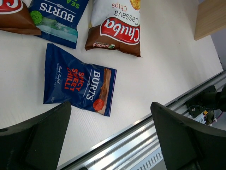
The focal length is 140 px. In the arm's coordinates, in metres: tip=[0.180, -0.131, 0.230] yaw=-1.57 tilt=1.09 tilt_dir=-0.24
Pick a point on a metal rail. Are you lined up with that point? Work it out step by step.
Metal rail: pixel (148, 142)
Going straight down, the gripper lands at: (75, 107)
Error right in the picture ≈ 0.227 m
Error up in the picture ≈ -0.101 m
Picture right, in the arm's axes = (cos(yaw), sin(yaw)) = (cos(-1.57), sin(-1.57)) = (0.001, -1.000)
Picture up, in the arm's axes = (-sin(yaw), cos(yaw)) = (1.000, 0.001)
Move = error right * picture right + error up * picture up = 0.227 * (0.001, -1.000) + (-0.101) * (1.000, 0.001) = (-0.101, -0.227) m
New position = tip + move = (0.180, -0.131) + (-0.101, -0.227) = (0.079, -0.358) m
Length of the move = sqrt((-0.101)^2 + (-0.227)^2) = 0.248 m
Lined up (within 0.02 m)? 0.248 >= 0.02, so no
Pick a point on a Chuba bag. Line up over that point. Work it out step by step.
Chuba bag: pixel (116, 28)
Going straight down, the gripper lands at: (75, 107)
Error right in the picture ≈ 0.081 m
Error up in the picture ≈ 0.204 m
Picture right, in the arm's axes = (cos(yaw), sin(yaw)) = (cos(-1.57), sin(-1.57)) = (0.001, -1.000)
Picture up, in the arm's axes = (-sin(yaw), cos(yaw)) = (1.000, 0.001)
Move = error right * picture right + error up * picture up = 0.081 * (0.001, -1.000) + 0.204 * (1.000, 0.001) = (0.204, -0.081) m
New position = tip + move = (0.180, -0.131) + (0.204, -0.081) = (0.384, -0.212) m
Length of the move = sqrt(0.204^2 + (-0.081)^2) = 0.219 m
Lined up before moving (within 0.02 m)? 0.219 >= 0.02, so no
